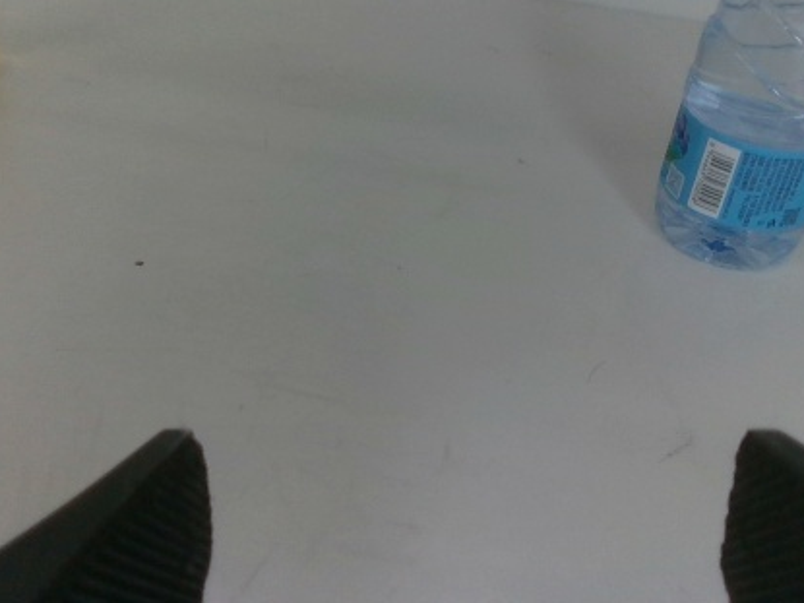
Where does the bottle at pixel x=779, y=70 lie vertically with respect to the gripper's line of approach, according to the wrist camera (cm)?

2.1 cm up

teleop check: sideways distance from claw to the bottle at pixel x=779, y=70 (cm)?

12.2 cm to the right

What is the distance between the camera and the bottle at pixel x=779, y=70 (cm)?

32.4 cm

